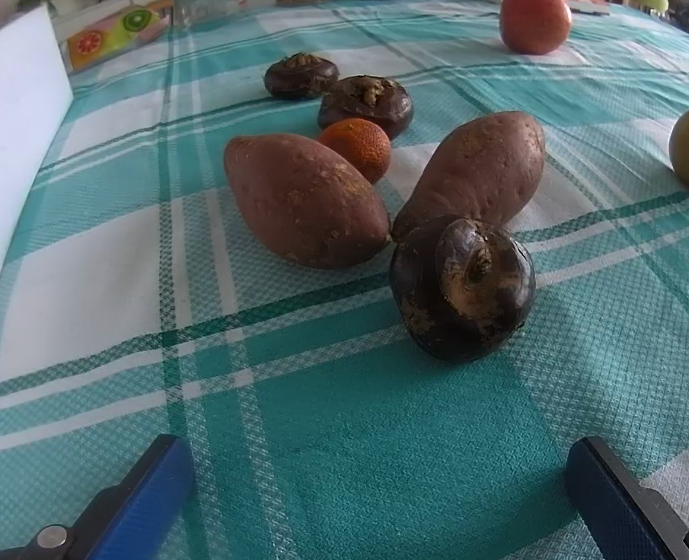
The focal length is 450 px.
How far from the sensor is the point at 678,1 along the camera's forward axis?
2084 mm

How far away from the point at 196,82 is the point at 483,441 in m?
0.314

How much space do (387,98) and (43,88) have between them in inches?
10.23

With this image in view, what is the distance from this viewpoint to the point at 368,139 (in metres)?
0.177

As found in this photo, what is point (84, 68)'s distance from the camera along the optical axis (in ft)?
1.318

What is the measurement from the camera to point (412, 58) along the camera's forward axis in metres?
0.308

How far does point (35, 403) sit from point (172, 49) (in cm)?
39.9

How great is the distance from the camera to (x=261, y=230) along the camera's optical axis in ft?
0.477

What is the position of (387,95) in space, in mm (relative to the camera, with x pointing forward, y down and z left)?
(207, -90, -20)

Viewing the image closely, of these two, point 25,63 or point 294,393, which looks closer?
point 294,393

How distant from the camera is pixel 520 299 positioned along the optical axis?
0.384 feet

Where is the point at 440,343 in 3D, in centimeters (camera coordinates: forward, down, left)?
(11.8, 1.7, -2.6)

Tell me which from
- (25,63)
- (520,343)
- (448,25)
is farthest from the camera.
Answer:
(448,25)

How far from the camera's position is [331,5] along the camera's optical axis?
18.37 inches

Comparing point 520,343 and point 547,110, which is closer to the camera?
point 520,343

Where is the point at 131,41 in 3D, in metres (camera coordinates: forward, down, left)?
(0.414, -0.268, 0.240)

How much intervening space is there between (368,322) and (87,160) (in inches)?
8.34

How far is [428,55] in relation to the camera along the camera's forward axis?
31.2 cm

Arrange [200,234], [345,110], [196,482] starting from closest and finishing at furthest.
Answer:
[196,482]
[200,234]
[345,110]

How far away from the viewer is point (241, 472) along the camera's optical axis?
0.108 meters

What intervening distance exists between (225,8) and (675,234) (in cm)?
51.5

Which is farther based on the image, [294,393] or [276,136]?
[276,136]

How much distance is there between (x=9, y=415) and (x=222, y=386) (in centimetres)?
8.3
